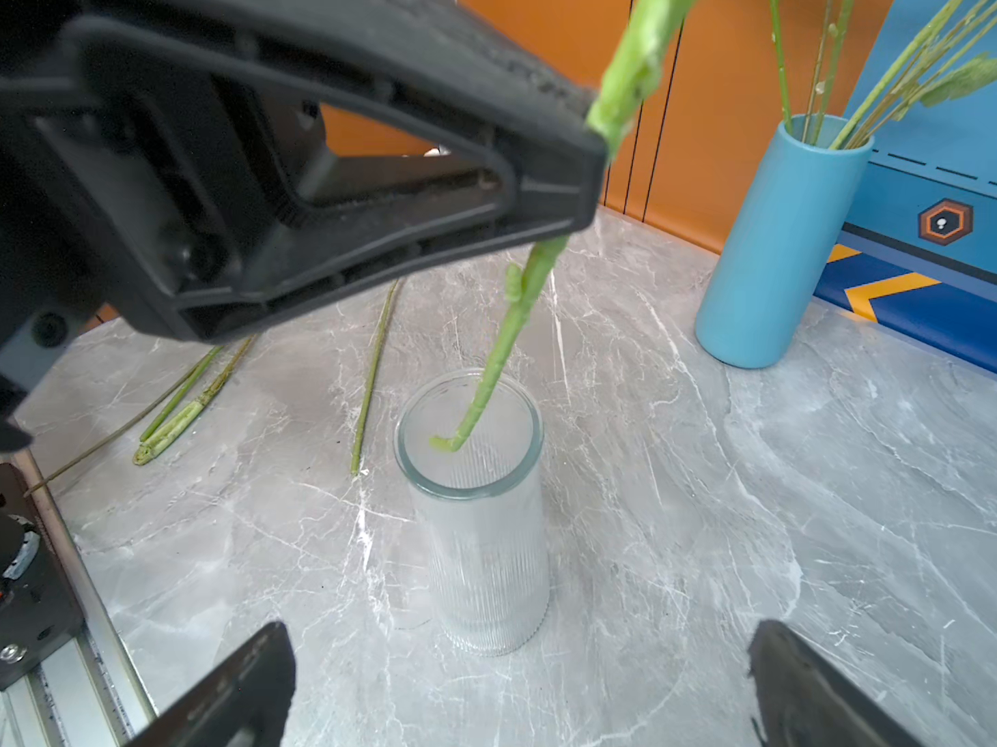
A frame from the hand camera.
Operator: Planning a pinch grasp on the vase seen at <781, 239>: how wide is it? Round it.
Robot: Around 8cm, I'd say.
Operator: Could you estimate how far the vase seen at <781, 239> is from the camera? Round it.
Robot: Its depth is about 40cm.
